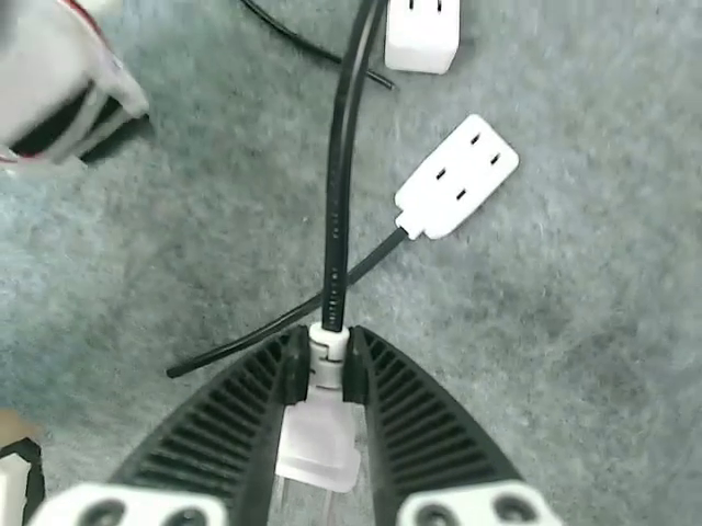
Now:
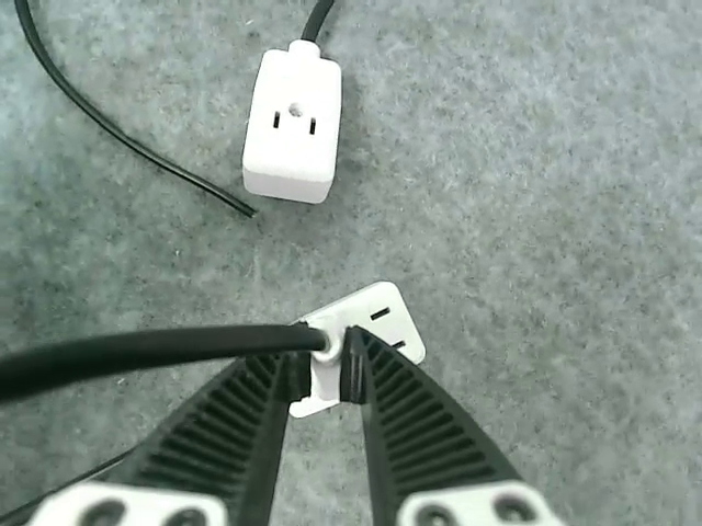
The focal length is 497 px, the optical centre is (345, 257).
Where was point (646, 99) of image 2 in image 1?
out of view
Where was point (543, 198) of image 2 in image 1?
[632, 59]
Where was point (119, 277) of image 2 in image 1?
[296, 144]
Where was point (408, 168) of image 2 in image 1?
[514, 40]
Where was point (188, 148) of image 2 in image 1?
[337, 37]
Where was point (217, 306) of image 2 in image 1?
[369, 160]
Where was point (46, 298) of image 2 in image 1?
[249, 159]
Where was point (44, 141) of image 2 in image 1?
[232, 44]
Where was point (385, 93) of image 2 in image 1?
out of view
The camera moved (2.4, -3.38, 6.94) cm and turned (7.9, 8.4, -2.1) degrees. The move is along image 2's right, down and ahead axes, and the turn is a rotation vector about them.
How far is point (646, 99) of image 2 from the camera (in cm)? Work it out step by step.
Same point in image 1: out of view, so can't triangulate
Estimated depth ≈ 22.0 cm
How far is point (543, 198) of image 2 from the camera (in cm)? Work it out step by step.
Same point in image 1: (632, 59)
Lens distortion: small
Without the rotation = (632, 59) rotated by (-7.9, -8.4, 2.1) degrees = (538, 153)
Disparity in y = 153 − 198 = -45 px
Pixels from centre = 153 − 257 = -104 px
Depth = (focal length × move down − pixels from centre × move ahead) / disparity = (497 × (-3.38) − (-104) × 6.94) / (-45) = (-1679.86 − (-721.76)) / (-45) = -958.1 / (-45) = 21.3 cm
